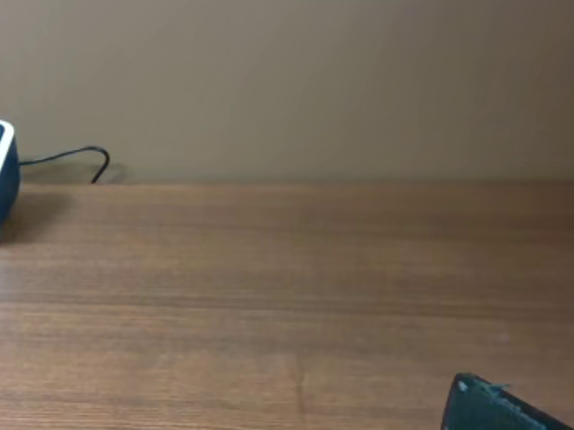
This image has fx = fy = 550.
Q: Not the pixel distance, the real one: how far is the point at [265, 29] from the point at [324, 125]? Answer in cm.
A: Roughly 12.7 centimetres
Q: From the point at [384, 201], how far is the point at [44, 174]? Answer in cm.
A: Roughly 38.3 centimetres
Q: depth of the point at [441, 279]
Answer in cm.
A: Roughly 48.3 centimetres
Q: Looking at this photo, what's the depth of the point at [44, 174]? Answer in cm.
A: Roughly 60.4 centimetres
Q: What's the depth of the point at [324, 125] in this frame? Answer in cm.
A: Roughly 62.8 centimetres
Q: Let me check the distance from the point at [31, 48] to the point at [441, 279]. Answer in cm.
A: Roughly 45.7 centimetres
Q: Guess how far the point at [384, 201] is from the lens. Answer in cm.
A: Roughly 60.9 centimetres
